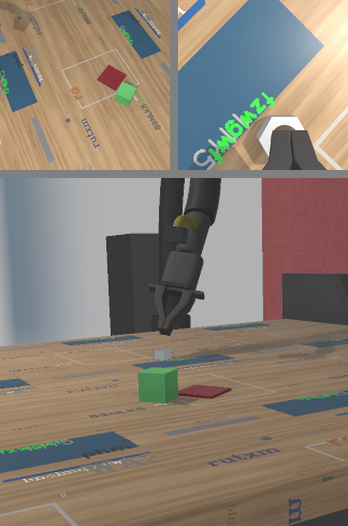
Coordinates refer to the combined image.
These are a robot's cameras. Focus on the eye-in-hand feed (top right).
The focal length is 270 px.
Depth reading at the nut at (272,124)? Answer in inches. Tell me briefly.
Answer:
Estimated at 6.1 inches.
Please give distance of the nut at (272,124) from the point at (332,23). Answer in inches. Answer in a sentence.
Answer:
My estimate is 3.0 inches.
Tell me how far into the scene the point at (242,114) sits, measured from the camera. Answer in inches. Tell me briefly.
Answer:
6.5 inches or so.
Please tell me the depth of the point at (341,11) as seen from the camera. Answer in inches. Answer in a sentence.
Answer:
It's 6.9 inches away.
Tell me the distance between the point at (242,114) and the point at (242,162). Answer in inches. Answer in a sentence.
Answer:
I get 1.2 inches.
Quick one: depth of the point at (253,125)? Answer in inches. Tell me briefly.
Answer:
Roughly 6.5 inches.
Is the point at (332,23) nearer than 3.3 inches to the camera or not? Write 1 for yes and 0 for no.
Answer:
0
